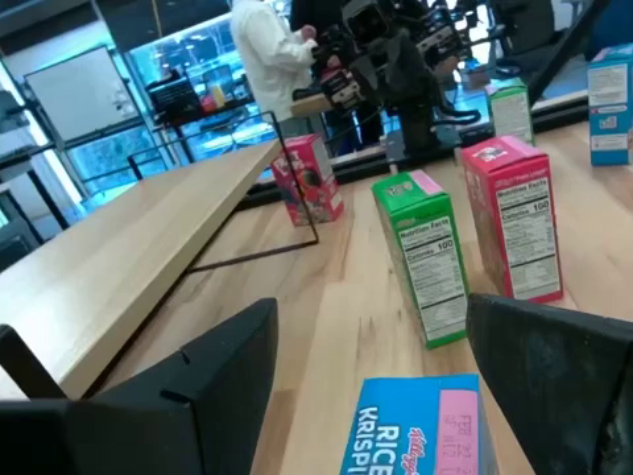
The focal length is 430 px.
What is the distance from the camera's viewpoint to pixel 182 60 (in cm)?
431.5

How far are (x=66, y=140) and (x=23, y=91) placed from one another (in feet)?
1.94

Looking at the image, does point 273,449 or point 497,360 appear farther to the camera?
point 273,449

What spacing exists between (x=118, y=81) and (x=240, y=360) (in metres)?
5.04

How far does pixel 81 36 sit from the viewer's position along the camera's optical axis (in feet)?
14.06

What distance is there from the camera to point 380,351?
0.36 m

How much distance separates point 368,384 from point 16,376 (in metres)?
0.14

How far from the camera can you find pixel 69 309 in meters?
0.25

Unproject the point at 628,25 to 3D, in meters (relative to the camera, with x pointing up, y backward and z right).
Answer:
(0.331, -0.648, 0.488)

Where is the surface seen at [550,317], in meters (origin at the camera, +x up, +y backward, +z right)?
(-0.015, -0.076, 0.043)

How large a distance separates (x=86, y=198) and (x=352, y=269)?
5.07m

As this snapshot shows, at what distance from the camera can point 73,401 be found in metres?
0.04

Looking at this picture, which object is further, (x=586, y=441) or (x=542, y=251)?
(x=542, y=251)

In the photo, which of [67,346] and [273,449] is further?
[273,449]

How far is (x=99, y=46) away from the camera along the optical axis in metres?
4.29

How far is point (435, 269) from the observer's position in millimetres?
311

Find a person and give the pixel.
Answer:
[264, 48]

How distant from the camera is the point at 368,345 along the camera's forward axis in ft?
1.22
